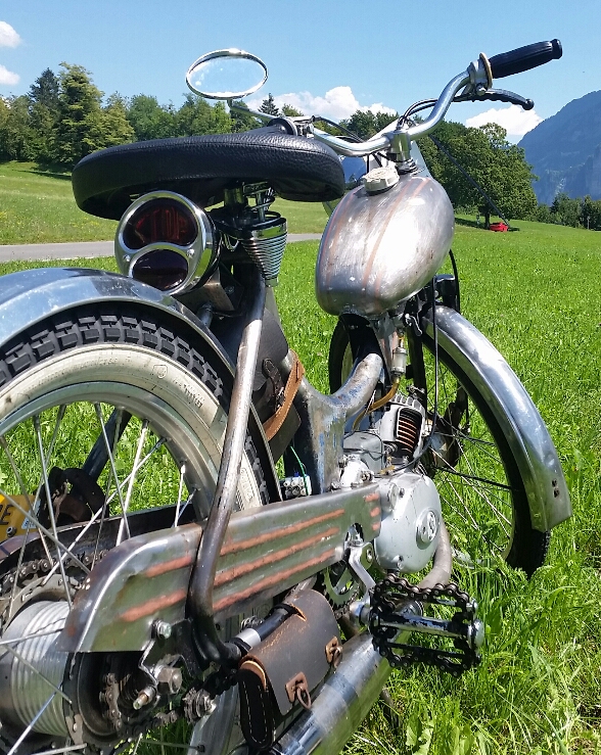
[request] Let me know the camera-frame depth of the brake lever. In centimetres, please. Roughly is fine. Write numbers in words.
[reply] one hundred sixty-six centimetres
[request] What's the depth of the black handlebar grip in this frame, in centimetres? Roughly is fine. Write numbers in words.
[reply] one hundred fifty-eight centimetres
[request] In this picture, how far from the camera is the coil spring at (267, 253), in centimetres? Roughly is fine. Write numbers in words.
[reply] one hundred twenty centimetres
